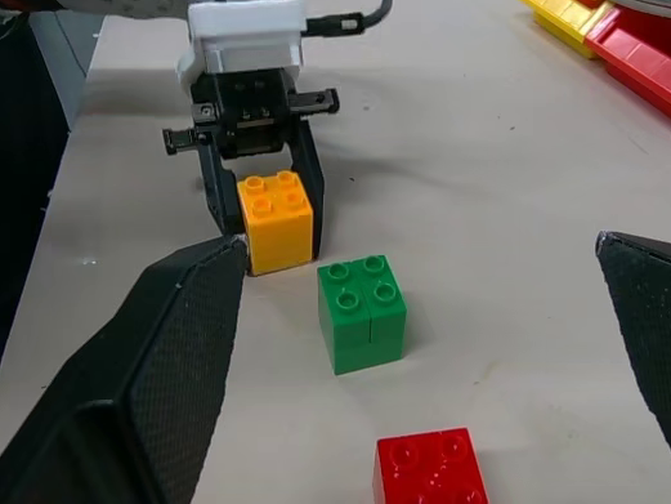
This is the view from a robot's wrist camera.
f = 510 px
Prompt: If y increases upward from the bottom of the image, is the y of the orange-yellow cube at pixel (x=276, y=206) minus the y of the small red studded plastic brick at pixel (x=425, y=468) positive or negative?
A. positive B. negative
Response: A

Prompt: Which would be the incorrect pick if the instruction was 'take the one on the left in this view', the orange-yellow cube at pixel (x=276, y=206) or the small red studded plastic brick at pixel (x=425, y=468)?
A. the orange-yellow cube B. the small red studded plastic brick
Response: B

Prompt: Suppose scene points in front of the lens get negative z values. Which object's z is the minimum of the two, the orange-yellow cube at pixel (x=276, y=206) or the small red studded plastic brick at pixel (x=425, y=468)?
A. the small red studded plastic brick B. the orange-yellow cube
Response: B

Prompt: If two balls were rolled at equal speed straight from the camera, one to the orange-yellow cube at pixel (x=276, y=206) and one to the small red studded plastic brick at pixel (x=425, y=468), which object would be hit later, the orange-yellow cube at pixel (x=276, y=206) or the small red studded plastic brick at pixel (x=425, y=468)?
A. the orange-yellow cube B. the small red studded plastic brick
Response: A

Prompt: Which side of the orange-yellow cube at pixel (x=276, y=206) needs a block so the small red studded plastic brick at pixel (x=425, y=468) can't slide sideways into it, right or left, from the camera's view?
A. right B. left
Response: A

